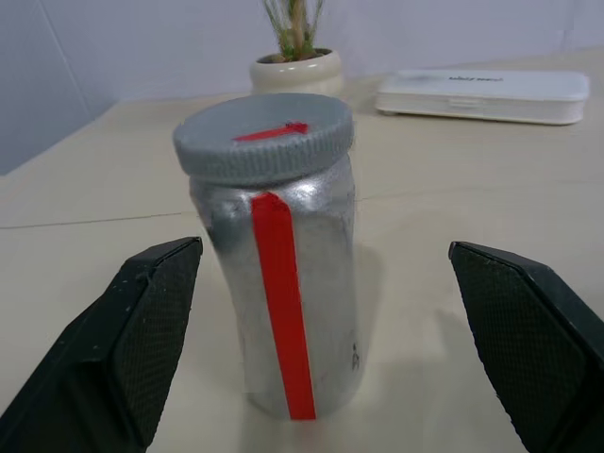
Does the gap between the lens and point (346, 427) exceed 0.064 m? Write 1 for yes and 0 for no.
1
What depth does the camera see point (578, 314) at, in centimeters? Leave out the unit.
6.3
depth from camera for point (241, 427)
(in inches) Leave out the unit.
5.0
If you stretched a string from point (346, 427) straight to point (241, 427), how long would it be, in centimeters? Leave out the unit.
3.6
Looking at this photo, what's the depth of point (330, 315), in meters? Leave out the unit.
0.110
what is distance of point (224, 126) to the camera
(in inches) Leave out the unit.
3.9
